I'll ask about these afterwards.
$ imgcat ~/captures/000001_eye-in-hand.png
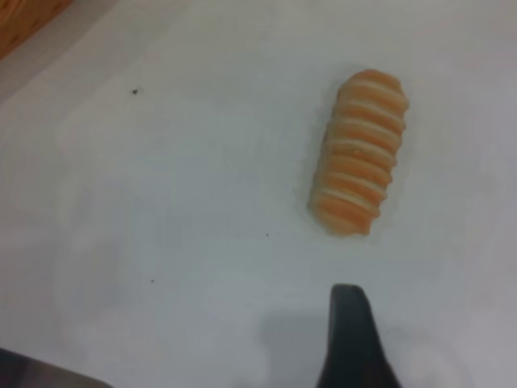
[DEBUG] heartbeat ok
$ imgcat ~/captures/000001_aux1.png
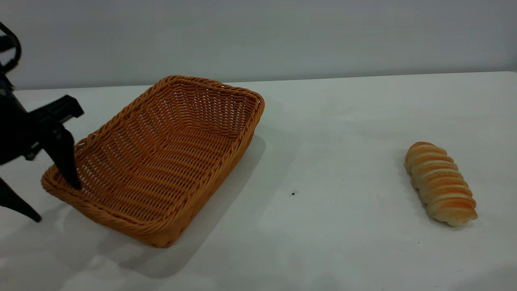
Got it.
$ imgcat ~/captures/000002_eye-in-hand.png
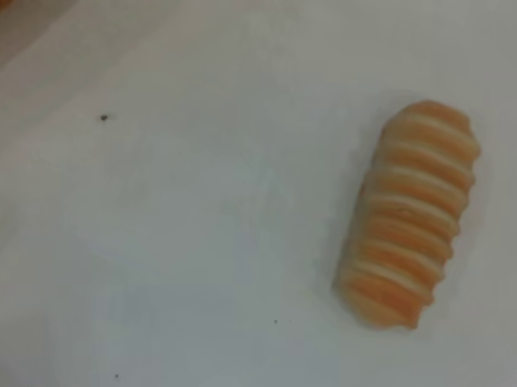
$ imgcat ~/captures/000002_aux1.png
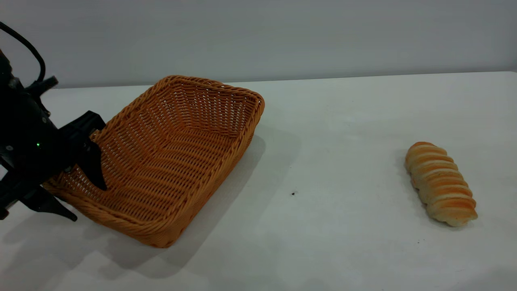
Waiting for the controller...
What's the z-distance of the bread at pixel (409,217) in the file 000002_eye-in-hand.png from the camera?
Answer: Around 39.6 centimetres.
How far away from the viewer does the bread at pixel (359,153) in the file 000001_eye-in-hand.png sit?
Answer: Around 39.7 centimetres.
